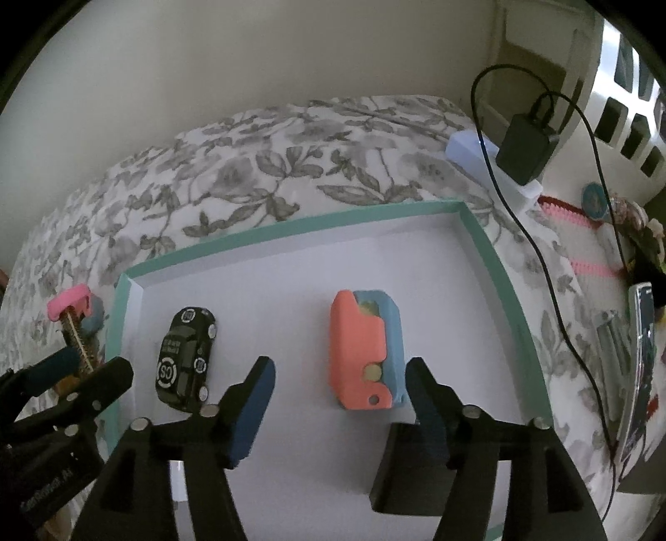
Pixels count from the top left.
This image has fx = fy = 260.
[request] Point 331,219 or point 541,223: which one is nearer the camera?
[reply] point 331,219
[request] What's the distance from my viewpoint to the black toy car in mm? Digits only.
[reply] 135
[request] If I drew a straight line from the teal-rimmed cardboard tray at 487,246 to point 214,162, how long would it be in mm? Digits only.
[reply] 313
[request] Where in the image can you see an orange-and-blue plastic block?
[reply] 364,349
